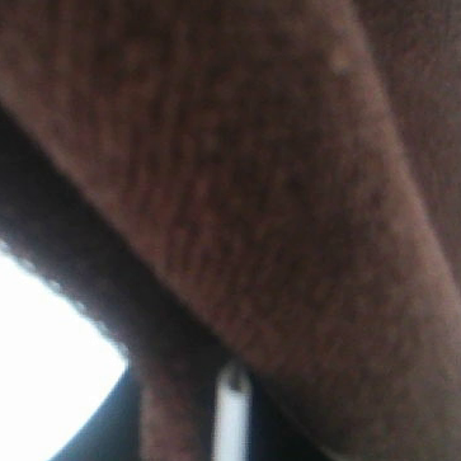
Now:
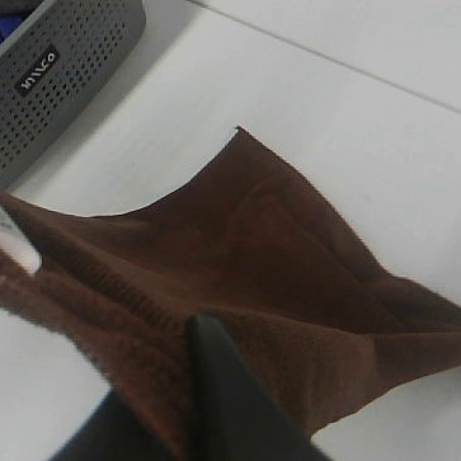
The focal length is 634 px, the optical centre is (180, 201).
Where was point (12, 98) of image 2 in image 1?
out of view
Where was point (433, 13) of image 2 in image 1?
out of view
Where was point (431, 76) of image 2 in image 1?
out of view
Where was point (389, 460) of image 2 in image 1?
out of view
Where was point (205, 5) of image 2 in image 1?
out of view
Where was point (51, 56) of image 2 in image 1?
out of view
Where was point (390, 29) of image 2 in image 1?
out of view
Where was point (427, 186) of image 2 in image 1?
out of view
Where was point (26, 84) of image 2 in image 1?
out of view
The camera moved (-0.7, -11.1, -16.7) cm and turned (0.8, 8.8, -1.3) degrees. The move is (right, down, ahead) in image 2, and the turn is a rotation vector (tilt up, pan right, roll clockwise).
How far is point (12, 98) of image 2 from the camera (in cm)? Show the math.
Match in image 1: out of view, so can't triangulate
Depth ≈ 61.3 cm
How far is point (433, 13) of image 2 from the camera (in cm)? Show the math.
Match in image 1: out of view, so can't triangulate
Depth ≈ 67.6 cm
